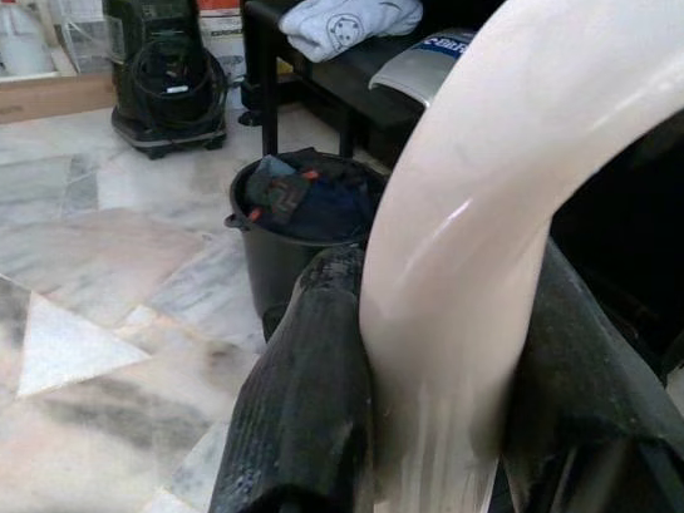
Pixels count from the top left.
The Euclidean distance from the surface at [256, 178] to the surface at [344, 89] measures 223 mm.
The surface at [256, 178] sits 906 mm from the camera.
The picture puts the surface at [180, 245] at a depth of 1168 mm.
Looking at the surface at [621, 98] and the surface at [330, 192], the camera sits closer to the surface at [621, 98].
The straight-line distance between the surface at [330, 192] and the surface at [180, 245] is 455 mm.
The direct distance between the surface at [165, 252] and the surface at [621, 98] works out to 1149 mm.
